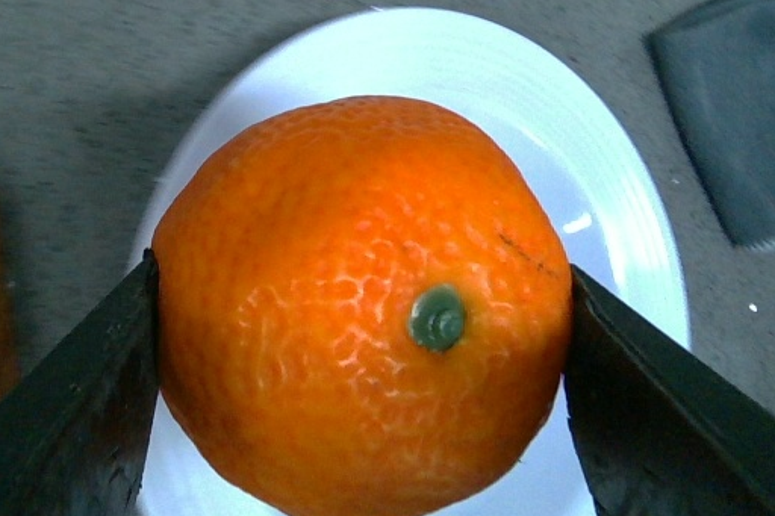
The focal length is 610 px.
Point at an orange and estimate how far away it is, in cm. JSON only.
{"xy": [361, 304], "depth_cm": 7.6}
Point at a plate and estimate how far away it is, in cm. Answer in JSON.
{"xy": [618, 197], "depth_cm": 23.7}
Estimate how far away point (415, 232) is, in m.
0.079
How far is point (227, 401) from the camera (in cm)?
8.0
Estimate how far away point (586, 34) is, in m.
0.292
